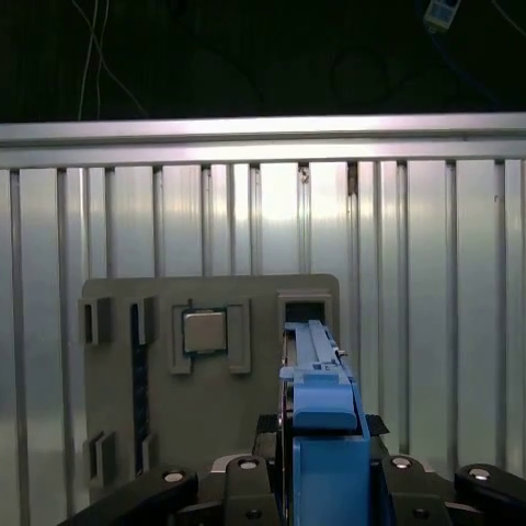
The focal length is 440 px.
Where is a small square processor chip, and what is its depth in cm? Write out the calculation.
Position in the image: (204, 330)
Opposite edges: (183, 331), (226, 331)
Span in the image = 226 - 183 = 43 px
Real span ≈ 3.3 cm
Depth = focal length * real span / span in the image = 440 * 3.3 / 43 = 33.8 cm
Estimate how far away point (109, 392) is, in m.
0.352
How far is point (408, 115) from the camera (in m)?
0.353
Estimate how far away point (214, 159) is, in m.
0.356
